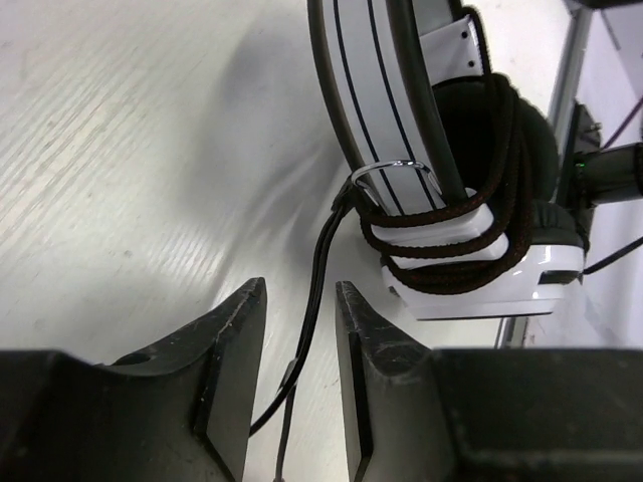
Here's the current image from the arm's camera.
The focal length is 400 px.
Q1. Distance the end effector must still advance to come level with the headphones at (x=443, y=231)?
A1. Looks like 1.4 centimetres.

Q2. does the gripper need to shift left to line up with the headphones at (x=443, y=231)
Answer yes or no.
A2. No

